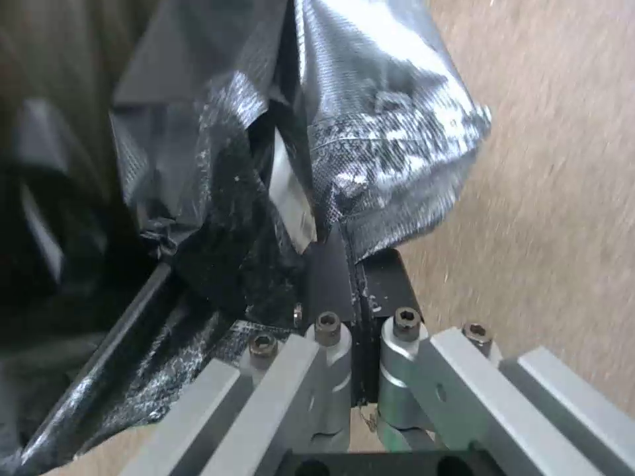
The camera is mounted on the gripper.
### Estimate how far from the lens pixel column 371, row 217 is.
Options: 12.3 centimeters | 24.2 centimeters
12.3 centimeters

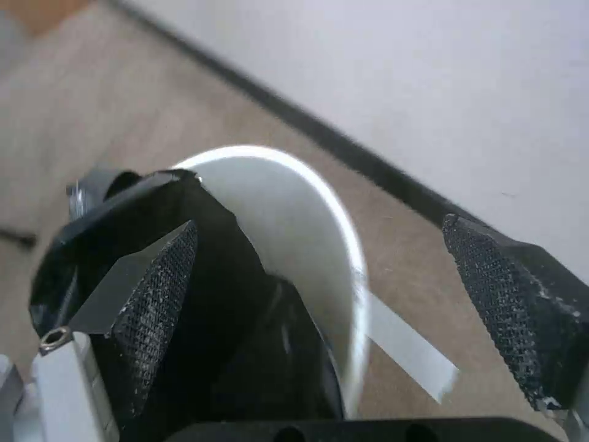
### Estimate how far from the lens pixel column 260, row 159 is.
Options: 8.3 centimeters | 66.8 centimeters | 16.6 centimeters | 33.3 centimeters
33.3 centimeters

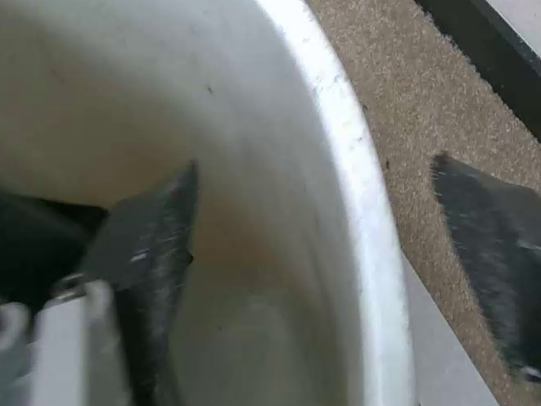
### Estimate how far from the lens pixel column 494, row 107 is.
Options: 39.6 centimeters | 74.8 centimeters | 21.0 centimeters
39.6 centimeters

